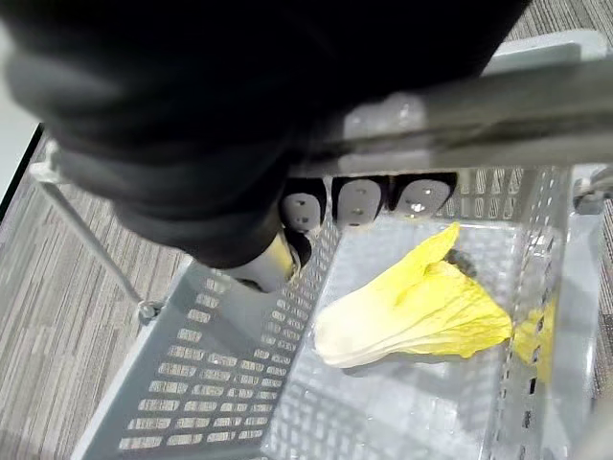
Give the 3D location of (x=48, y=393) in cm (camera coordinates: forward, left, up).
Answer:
(103.5, 90.9, -55.8)

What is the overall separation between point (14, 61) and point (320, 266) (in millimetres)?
314

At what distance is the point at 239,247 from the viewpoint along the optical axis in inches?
3.01

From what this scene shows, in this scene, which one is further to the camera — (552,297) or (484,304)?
(484,304)

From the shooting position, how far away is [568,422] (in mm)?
105

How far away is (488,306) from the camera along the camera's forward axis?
0.830 feet

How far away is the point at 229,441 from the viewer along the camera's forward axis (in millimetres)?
302

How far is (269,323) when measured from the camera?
0.308m

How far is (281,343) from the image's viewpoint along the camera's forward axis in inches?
12.90

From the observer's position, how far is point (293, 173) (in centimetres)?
7.6

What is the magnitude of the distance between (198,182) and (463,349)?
11.41 inches

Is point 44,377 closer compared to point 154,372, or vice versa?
point 154,372

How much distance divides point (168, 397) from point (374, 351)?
19.3 cm

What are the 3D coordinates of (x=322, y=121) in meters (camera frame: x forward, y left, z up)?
(0.067, -0.005, 0.027)

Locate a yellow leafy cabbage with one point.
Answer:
(412, 310)

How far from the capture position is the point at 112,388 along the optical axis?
210mm

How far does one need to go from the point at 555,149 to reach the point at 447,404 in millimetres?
280

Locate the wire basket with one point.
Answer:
[192,375]

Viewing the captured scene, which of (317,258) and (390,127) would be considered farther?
(317,258)
